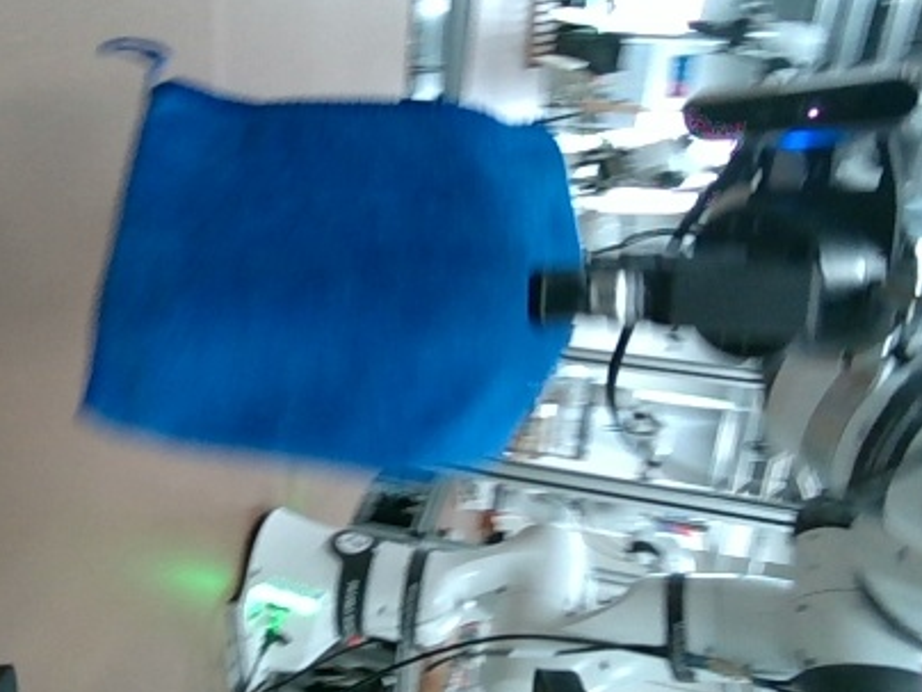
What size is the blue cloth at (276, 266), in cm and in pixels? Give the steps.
Real size ≈ 15.0 cm
Edges: (114, 241), (525, 305)
Size in the image = √((525 − 114)² + (305 − 241)²) = 416 px
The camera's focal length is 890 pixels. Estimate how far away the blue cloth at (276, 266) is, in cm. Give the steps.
Depth = focal length × real size / size in the image = 890 × 15.0 / 416 = 32.1 cm
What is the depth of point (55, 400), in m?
0.608
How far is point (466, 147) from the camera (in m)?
0.330
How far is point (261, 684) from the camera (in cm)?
108.8
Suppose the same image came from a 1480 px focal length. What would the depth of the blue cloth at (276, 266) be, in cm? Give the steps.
Depth = focal length × real size / size in the image = 1480 × 15.0 / 416 = 53.4 cm
